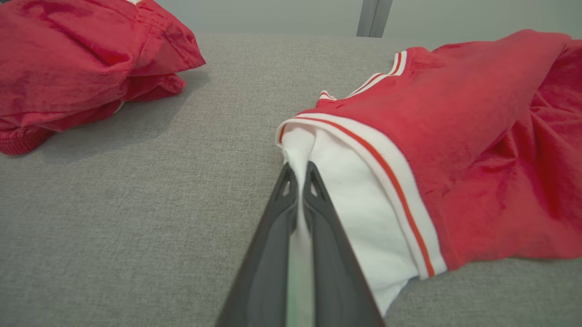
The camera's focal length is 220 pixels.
Operator: Estimate the camera's range to the white cloth at (354, 204). Use m. Answer in JSON.
Robot: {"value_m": 0.102}
Operator: the surface at (80, 128) further than 0.1 m from cam
Answer in JSON.
Robot: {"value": true}
Operator: Who is nearer to the camera, the surface at (101, 62) or the surface at (402, 19)? Answer in JSON.
Robot: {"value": "surface at (101, 62)"}
Operator: Find the real distance, not the image one, between the surface at (49, 89) and the white cloth at (354, 204). Use m. Answer in JSON.
Robot: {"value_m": 0.206}
Operator: How far from the camera would you say the surface at (214, 239) is in m? Answer in JSON.
Robot: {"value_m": 0.136}
Operator: what depth is the surface at (337, 147) at
Use m. Answer in JSON.
Robot: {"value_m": 0.109}
